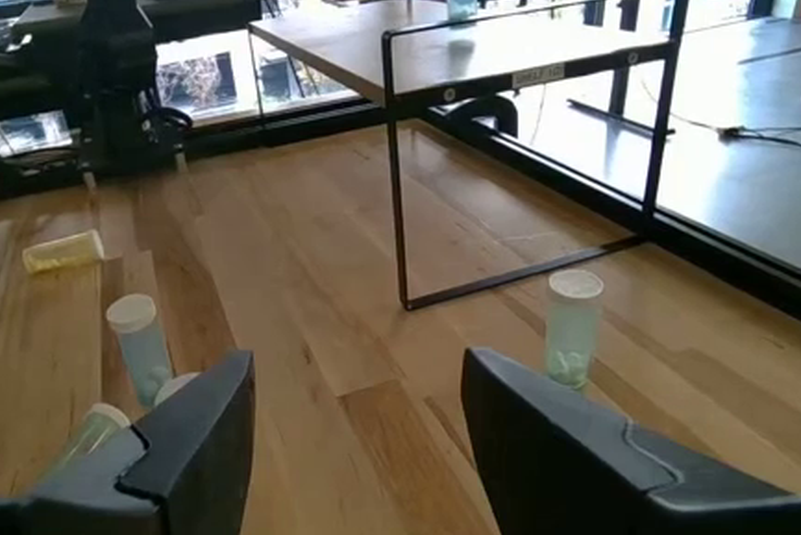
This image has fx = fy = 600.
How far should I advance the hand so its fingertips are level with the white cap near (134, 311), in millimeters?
Approx. 206 mm
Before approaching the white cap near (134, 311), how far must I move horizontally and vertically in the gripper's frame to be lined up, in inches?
4.3 in left, then 3.3 in down
